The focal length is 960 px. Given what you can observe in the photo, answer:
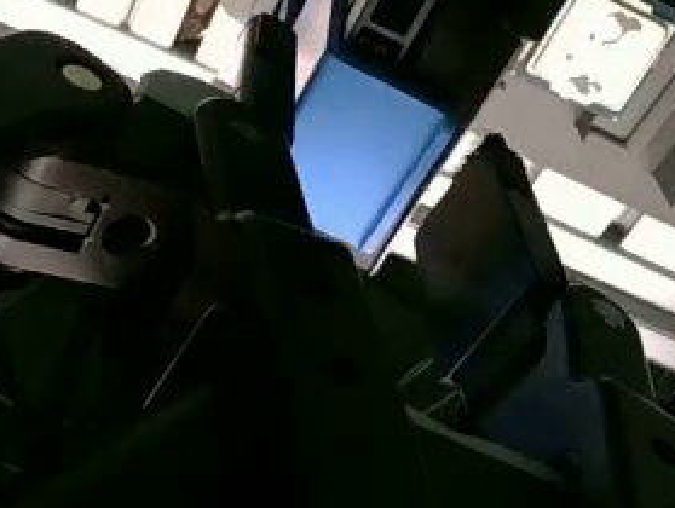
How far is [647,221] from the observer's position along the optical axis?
33.0 centimetres

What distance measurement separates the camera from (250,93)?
0.133m

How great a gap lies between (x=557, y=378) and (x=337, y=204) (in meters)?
0.045

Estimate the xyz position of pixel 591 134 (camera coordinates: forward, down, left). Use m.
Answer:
(0.290, -0.036, -0.076)

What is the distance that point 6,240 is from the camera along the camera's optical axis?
0.101 metres

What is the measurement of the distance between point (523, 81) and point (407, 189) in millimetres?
157

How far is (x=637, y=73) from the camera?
0.913ft

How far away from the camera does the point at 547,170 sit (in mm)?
313

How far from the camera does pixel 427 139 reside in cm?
13.6

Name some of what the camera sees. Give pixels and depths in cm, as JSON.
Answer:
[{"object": "disk", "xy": [373, 175], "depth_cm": 14.0}]

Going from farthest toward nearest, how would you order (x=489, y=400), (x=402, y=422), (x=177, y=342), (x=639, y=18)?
(x=639, y=18), (x=489, y=400), (x=177, y=342), (x=402, y=422)

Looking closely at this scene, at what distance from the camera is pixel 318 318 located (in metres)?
0.088

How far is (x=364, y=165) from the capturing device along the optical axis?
13.9cm

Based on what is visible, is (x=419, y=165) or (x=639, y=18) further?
(x=639, y=18)

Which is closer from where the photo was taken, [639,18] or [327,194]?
[327,194]

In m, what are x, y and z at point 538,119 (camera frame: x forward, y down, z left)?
(0.298, -0.042, -0.062)

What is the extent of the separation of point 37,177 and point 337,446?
1.84 inches
